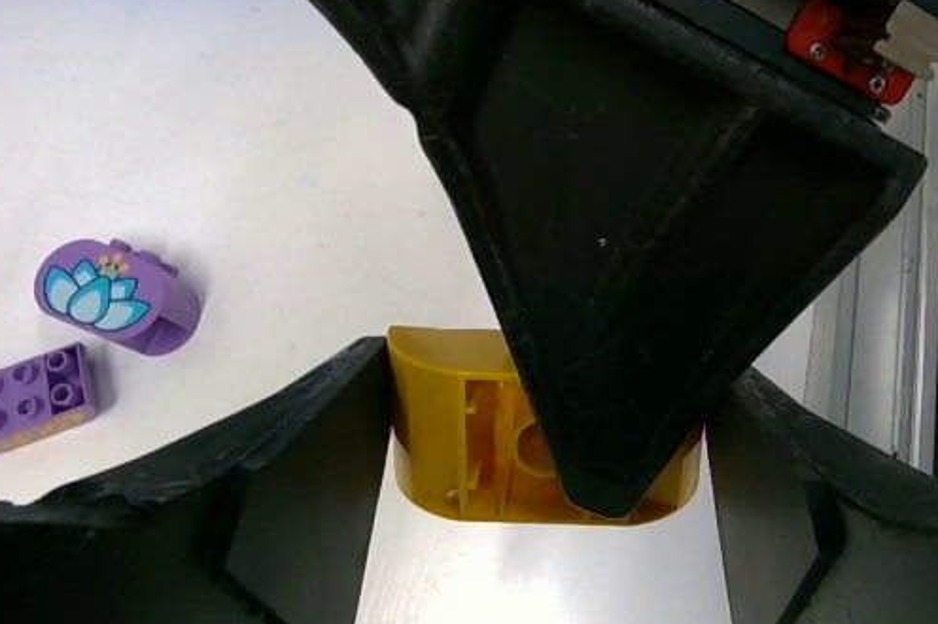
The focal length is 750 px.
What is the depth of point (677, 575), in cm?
31.0
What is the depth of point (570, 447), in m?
0.124
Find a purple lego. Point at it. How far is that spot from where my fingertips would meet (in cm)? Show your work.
Where the fingertips would meet: at (548, 368), depth: about 14.9 cm
Purple lego: at (42, 396), depth: about 32.3 cm
Forward = object depth - fingertip depth = 32.3 - 14.9 = 17.4 cm
Right of the fingertips: about -23.0 cm
Down from the fingertips: about 3.2 cm
Distance = sqrt(forward^2 + right^2 + down^2) = sqrt(17.4^2 + (-23.0)^2 + 3.2^2) = 29.0 cm
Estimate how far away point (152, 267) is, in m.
0.330
